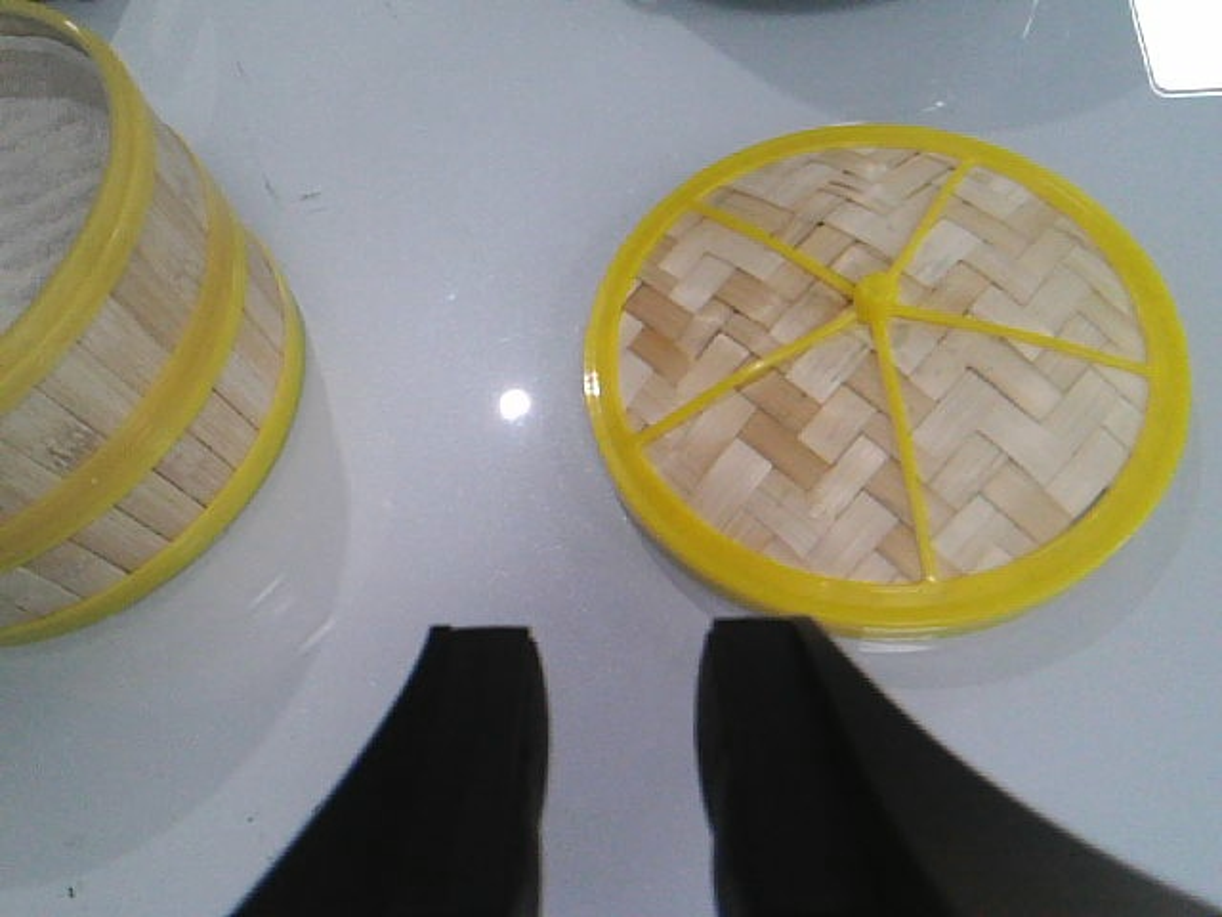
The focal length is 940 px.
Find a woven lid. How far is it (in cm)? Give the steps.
Pixel: (888, 362)
Edges: (587, 380), (1188, 380)
Apparent size = 1188 - 587 = 601 px
True size ≈ 21.7 cm
Depth = focal length × true size / apparent size = 940 × 21.7 / 601 = 33.9 cm
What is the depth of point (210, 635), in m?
0.36
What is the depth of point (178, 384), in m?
0.33
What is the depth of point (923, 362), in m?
0.33
